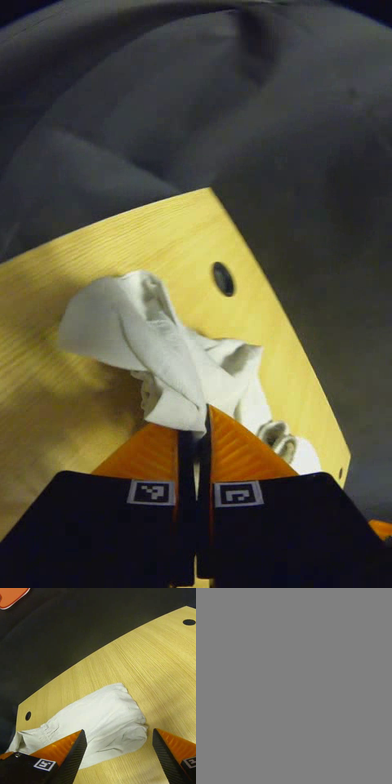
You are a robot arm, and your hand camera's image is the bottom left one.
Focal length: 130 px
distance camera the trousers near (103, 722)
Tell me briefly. About 12.1 inches from the camera.
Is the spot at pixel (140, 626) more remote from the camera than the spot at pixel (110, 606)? Yes
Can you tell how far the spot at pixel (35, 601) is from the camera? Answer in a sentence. The camera is 11.1 inches from the spot at pixel (35, 601).
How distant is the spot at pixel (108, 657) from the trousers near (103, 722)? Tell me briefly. roughly 11.7 inches
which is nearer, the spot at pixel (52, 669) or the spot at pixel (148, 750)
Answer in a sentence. The spot at pixel (148, 750) sits closer.
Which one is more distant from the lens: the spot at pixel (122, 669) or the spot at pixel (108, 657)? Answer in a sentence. The spot at pixel (108, 657) is more distant.
